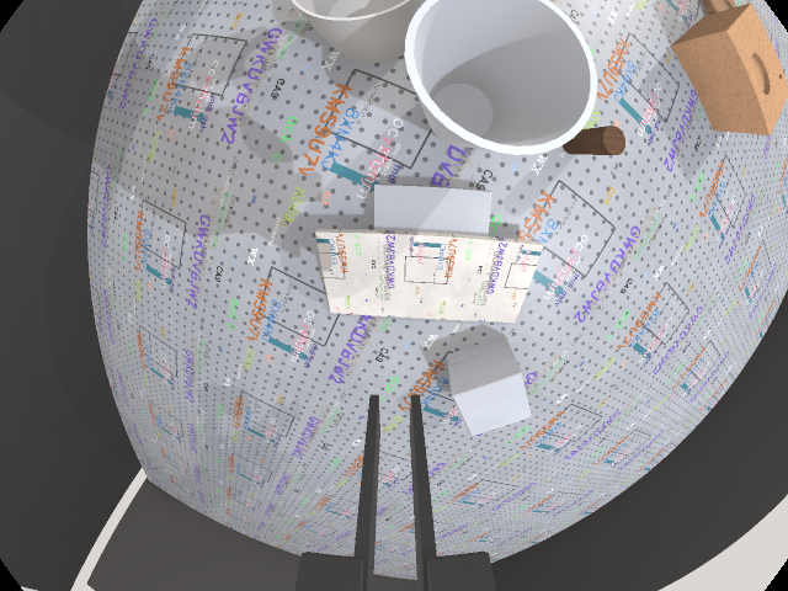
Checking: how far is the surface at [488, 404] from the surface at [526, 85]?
213 mm
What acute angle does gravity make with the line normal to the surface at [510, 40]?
85 deg
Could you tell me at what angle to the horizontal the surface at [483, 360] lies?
90 deg
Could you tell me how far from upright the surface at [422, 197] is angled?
90 deg
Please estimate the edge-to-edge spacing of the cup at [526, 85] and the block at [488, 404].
150 mm
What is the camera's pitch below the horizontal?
65 deg
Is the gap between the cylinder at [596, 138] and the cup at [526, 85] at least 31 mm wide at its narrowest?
Yes
